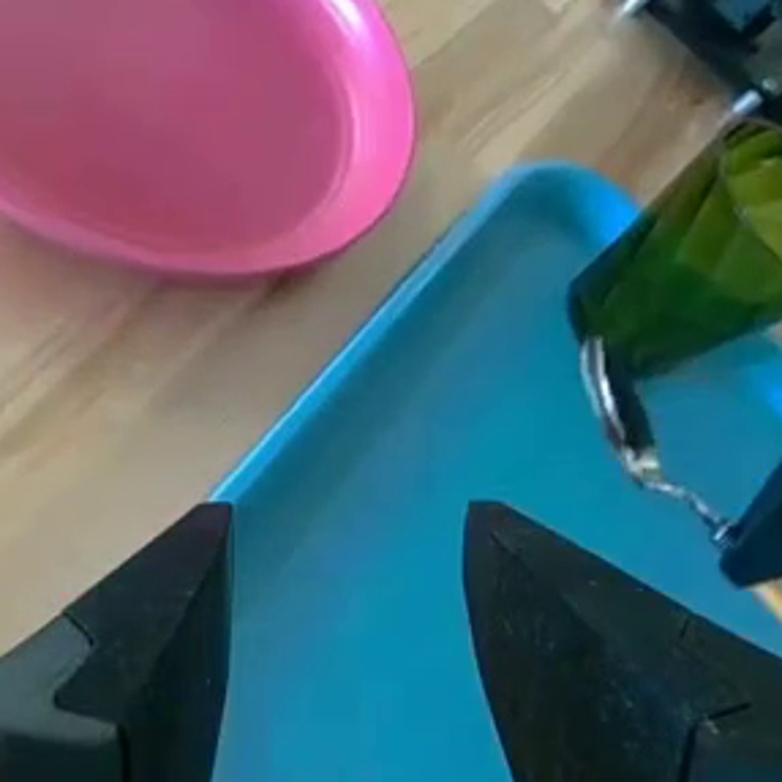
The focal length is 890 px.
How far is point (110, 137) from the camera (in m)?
0.39
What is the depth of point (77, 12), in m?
0.41
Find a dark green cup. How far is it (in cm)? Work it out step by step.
Pixel: (742, 249)
Endpoints: (678, 177), (746, 332)
Apparent span = √((746 - 678)² + (332 - 177)²) = 169 px
Actual span ≈ 7.6 cm
Depth = focal length × actual span / apparent span = 890 × 7.6 / 169 = 40.0 cm
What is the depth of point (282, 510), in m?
0.35
